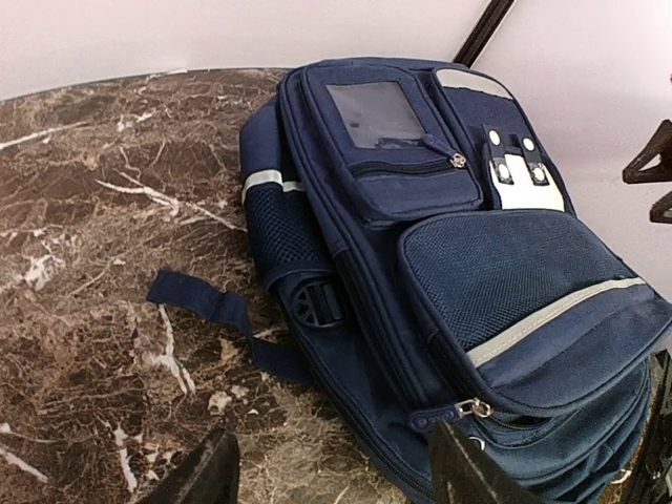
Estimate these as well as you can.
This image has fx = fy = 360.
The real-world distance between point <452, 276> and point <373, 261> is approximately 1.9 in.
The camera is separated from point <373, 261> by 8.4 in.
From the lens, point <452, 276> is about 7.9 in away.
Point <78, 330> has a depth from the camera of 7.6 in.
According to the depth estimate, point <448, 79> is 12.7 in from the camera.
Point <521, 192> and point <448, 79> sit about 5.4 in from each other.
